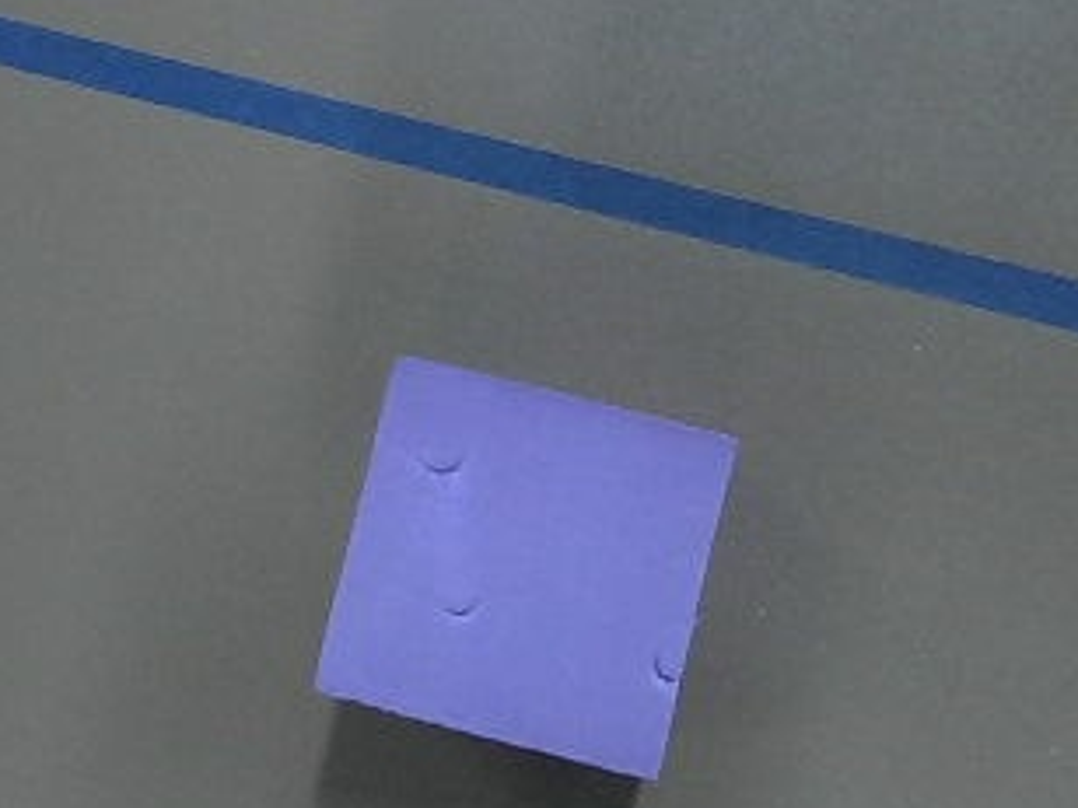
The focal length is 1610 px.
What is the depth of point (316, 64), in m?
0.344
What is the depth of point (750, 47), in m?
0.334
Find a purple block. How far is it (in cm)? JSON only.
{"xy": [516, 596], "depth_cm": 27.5}
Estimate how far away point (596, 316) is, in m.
0.335
